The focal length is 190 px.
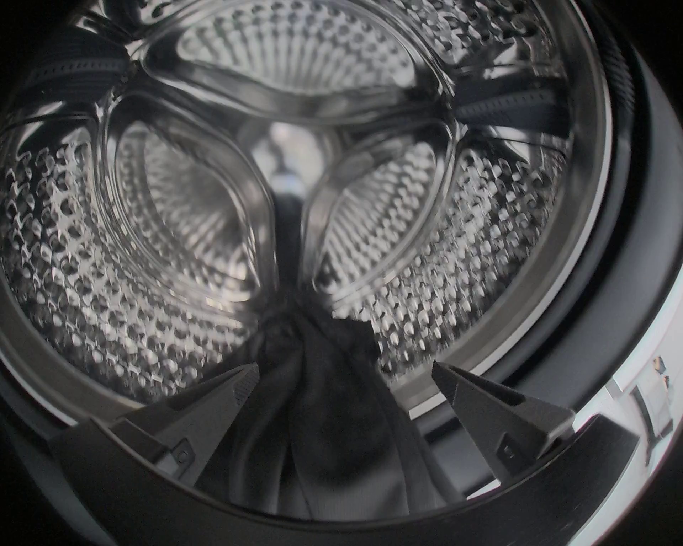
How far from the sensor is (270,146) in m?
0.152

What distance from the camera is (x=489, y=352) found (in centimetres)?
11.1

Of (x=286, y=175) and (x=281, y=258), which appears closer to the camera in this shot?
(x=286, y=175)

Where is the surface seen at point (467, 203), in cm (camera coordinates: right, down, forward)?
(16.5, -9.0, 20.3)

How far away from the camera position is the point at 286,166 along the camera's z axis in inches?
6.64

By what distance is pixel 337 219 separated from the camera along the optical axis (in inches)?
8.97

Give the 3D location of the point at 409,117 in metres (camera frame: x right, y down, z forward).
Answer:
(0.079, -0.181, 0.166)

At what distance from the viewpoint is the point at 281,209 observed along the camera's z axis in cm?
19.3

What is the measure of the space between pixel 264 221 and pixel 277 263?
0.185 feet

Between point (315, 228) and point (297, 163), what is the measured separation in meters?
0.078

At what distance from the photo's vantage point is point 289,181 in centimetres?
17.9

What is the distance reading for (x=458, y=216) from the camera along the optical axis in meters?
0.217

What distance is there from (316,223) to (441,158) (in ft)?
0.644

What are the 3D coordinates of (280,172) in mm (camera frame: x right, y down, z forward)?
(-63, -103, 170)

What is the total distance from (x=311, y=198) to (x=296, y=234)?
4.7 cm

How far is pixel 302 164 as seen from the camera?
0.173 m

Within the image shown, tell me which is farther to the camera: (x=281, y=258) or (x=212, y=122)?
(x=281, y=258)

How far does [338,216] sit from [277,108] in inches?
5.45

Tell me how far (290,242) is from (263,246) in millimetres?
33

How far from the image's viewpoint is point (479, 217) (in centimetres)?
19.0
